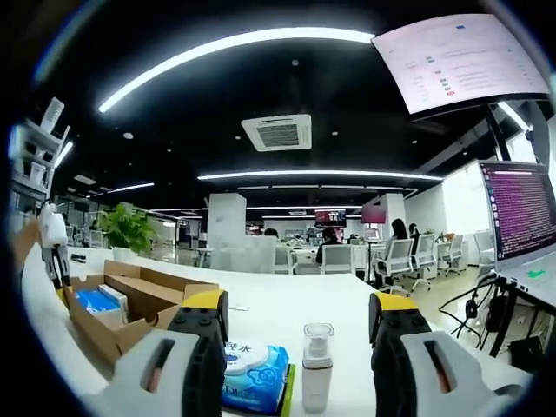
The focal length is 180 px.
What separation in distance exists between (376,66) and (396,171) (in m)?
2.832

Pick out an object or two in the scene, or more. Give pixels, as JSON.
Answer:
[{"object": "wipes pack", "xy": [254, 375]}]

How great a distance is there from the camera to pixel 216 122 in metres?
2.288

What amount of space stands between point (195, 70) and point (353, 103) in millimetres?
1945

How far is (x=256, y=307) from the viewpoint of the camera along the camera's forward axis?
49.8cm

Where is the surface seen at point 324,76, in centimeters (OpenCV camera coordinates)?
(34.8, -147.4, 159.1)

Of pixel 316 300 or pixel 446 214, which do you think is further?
pixel 446 214

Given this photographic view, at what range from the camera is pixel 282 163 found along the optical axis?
3.544 metres

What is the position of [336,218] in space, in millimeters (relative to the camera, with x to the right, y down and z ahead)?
(821, 134, 3361)

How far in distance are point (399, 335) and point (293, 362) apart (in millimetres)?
267

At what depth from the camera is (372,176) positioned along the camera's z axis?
398.4 centimetres

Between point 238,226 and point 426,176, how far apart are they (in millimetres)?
5181

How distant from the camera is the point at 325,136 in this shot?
2674mm

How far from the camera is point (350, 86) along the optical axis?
168.7cm

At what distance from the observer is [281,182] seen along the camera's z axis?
447.4 centimetres

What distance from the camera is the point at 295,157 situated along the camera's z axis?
3.321 metres

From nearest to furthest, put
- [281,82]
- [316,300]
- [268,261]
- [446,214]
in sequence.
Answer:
1. [316,300]
2. [268,261]
3. [281,82]
4. [446,214]
